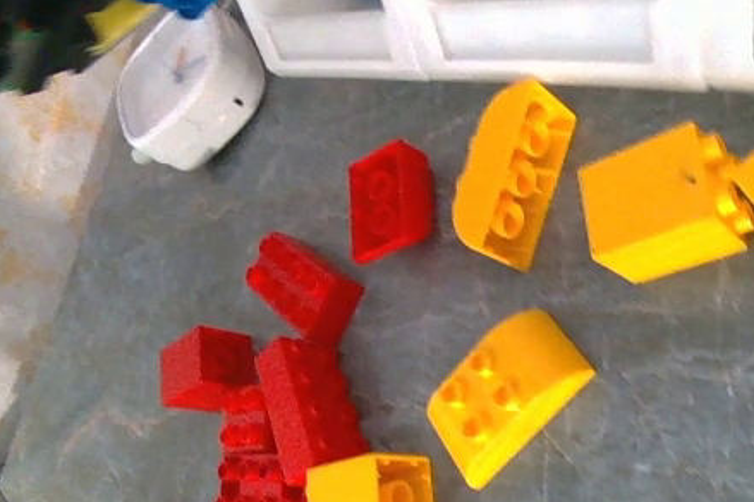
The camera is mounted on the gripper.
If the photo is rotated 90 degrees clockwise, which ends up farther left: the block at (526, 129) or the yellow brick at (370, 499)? the yellow brick
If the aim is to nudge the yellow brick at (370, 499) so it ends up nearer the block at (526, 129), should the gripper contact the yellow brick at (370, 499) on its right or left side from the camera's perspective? left
